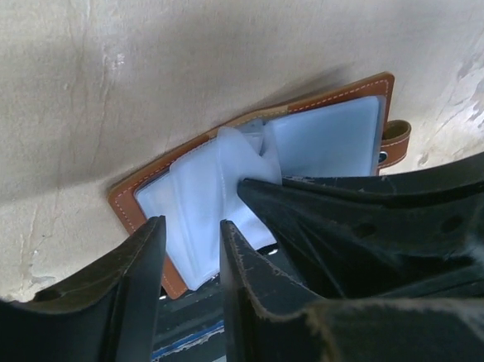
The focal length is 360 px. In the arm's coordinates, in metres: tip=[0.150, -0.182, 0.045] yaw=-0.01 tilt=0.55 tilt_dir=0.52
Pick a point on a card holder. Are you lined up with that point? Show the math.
Card holder: at (376, 85)
Spot straight below the gripper: (162, 184)
Gap right in the image ≈ 0.120 m
Gap up in the image ≈ 0.035 m
Image right, in the arm's axes = (cos(yaw), sin(yaw)) = (cos(-0.01), sin(-0.01)) = (1.000, -0.010)
Image up, in the arm's axes = (-sin(yaw), cos(yaw)) = (0.010, 1.000)
Move = gap right × image right + gap up × image up = 0.120 × (1.000, -0.010) + 0.035 × (0.010, 1.000) = (0.120, 0.034) m
New position = tip + move = (0.150, -0.182) + (0.120, 0.034) = (0.270, -0.148) m
Distance to move = √(0.120² + 0.034²) = 0.125 m
Lined up (within 0.02 m)? 0.125 ≥ 0.02, so no
